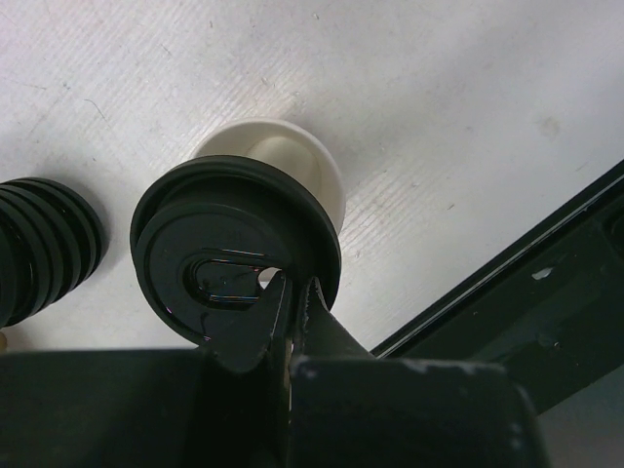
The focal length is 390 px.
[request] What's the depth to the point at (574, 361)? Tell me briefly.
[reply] From the viewpoint of this photo, the point at (574, 361) is 330 millimetres away.
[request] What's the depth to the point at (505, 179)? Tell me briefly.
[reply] From the viewpoint of this photo, the point at (505, 179) is 283 millimetres away.
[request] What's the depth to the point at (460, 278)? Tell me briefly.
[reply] From the viewpoint of this photo, the point at (460, 278) is 310 millimetres away.
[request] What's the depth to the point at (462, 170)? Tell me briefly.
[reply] From the viewpoint of this photo, the point at (462, 170) is 282 millimetres away.
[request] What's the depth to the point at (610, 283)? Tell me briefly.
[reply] From the viewpoint of this photo, the point at (610, 283) is 307 millimetres away.
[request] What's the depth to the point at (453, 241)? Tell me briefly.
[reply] From the viewpoint of this photo, the point at (453, 241) is 300 millimetres away.
